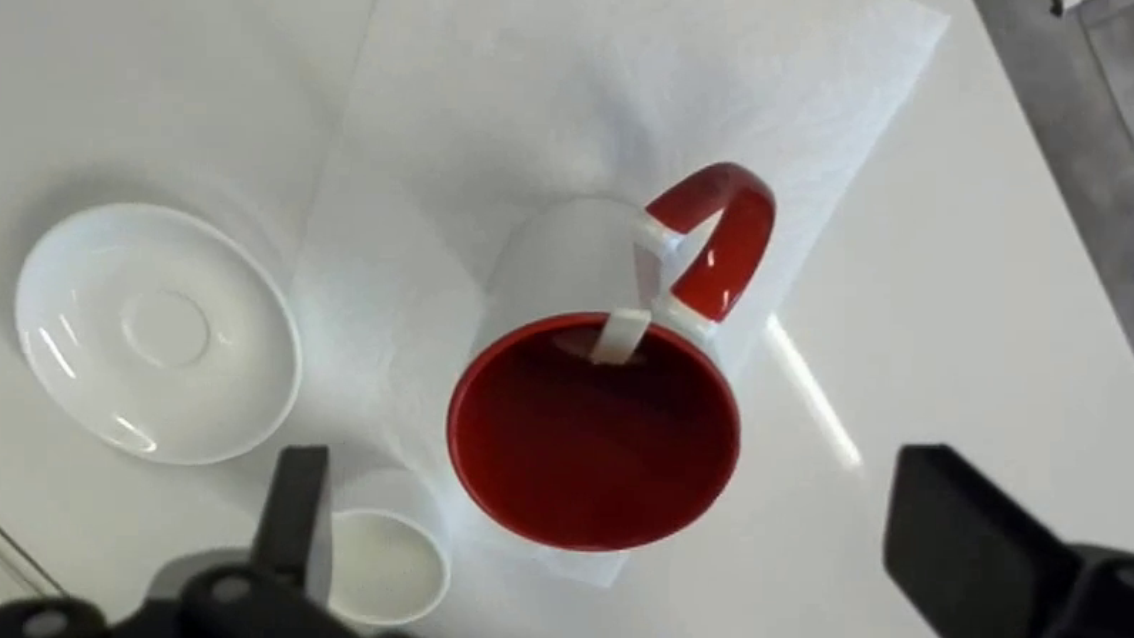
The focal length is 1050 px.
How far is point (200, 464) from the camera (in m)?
0.46
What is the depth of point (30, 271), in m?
0.42
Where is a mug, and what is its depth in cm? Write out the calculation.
Position in the image: (591, 400)
Edge pixels: (575, 550), (628, 206)
Span in the image = √((628 - 575)² + (550 - 206)²) = 348 px
True span ≈ 12.5 cm
Distance from the camera = focal length · true span / span in the image = 1050 · 12.5 / 348 = 37.7 cm
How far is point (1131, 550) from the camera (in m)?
0.43
